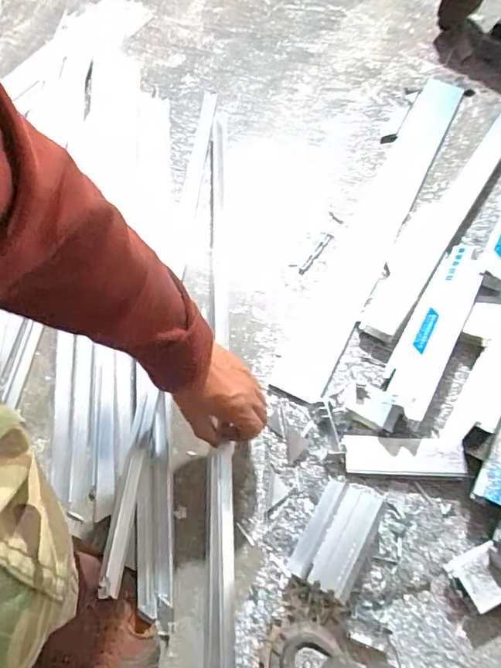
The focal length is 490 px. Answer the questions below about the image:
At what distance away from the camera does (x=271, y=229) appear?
2.420 feet

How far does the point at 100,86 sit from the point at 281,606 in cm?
89.7

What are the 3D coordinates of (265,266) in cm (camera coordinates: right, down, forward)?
(2.2, -9.8, 71.1)

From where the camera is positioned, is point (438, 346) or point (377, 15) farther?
point (377, 15)

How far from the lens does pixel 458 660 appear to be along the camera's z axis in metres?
0.496

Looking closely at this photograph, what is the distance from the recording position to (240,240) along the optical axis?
2.396 feet

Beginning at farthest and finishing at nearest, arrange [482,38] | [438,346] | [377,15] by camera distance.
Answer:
1. [377,15]
2. [482,38]
3. [438,346]

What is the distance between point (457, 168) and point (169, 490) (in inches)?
25.90

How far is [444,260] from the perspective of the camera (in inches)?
26.07

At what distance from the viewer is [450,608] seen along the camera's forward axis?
1.692ft

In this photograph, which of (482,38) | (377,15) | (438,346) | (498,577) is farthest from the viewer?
(377,15)

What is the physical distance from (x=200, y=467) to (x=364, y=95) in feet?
2.271

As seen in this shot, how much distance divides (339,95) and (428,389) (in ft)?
1.881

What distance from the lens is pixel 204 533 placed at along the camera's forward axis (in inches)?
21.52

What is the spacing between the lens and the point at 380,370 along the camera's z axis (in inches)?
25.01

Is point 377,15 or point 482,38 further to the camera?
point 377,15

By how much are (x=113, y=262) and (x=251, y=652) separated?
0.409 metres

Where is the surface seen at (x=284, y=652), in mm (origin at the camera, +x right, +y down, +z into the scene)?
(30, 282, 434)

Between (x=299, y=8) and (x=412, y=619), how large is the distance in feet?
3.461

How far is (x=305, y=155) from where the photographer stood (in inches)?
31.90

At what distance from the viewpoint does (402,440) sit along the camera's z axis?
576 millimetres

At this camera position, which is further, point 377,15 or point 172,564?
point 377,15

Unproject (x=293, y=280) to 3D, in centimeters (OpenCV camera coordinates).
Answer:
(6.1, -7.7, 70.3)
